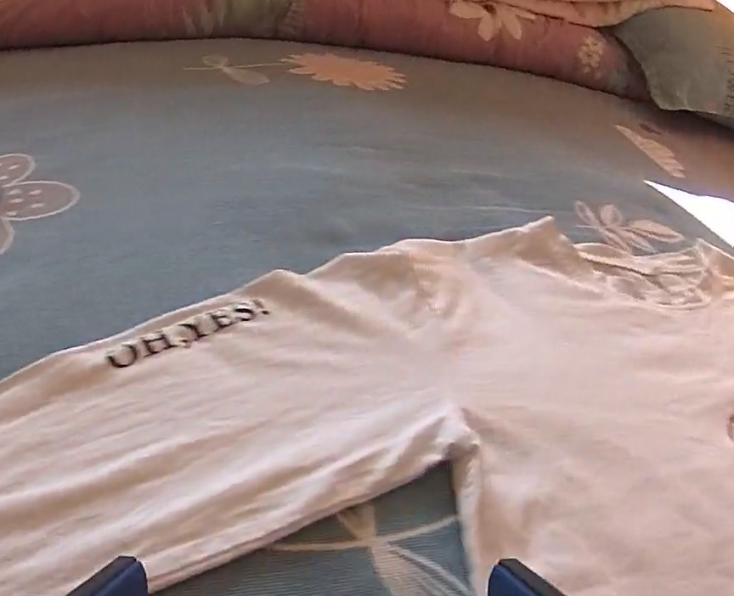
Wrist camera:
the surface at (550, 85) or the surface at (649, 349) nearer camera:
The surface at (649, 349)
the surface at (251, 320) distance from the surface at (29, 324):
12.2 cm
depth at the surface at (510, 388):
33.0 cm
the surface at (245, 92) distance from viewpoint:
62.7 cm
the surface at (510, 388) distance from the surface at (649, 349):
12.9 cm
